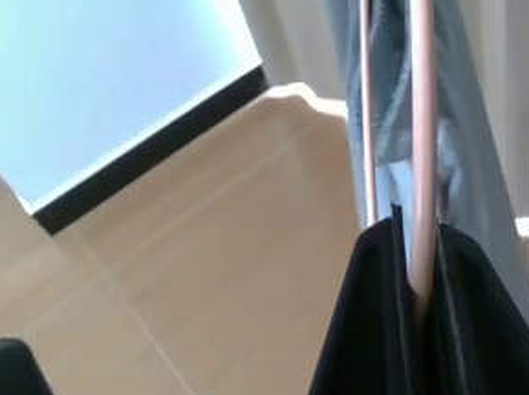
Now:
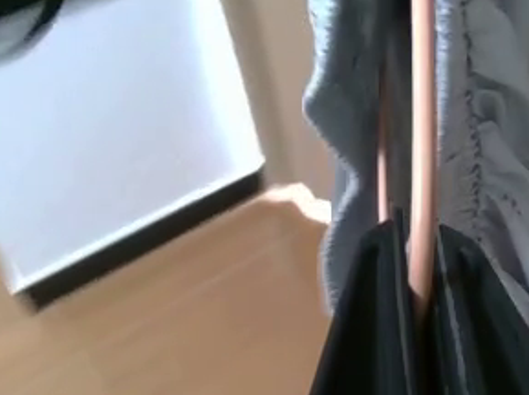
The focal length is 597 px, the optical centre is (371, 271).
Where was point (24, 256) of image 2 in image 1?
[32, 181]
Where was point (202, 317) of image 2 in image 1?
[219, 226]
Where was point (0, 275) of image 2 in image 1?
[16, 197]
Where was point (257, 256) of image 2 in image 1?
[267, 159]
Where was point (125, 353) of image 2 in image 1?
[148, 268]
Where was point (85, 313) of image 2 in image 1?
[102, 232]
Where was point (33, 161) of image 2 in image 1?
[24, 79]
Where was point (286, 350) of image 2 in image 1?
[307, 252]
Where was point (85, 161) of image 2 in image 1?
[77, 74]
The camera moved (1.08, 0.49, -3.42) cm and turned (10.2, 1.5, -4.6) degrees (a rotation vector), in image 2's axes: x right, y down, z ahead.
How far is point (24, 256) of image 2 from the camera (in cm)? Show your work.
Same point in image 1: (32, 181)
Lens distortion: small
Without the rotation = (32, 181) rotated by (-10.2, -1.5, 4.6) degrees = (20, 260)
Parallax in x = 20 − 24 = -4 px, too small to triangulate
Depth by eye ≈ 173.2 cm
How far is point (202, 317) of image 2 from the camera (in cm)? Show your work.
Same point in image 1: (219, 226)
Lens distortion: small
Without the rotation = (219, 226) rotated by (-10.2, -1.5, 4.6) degrees = (202, 320)
Parallax in y = 320 − 317 = 3 px, too small to triangulate
Depth by eye ≈ 167.3 cm
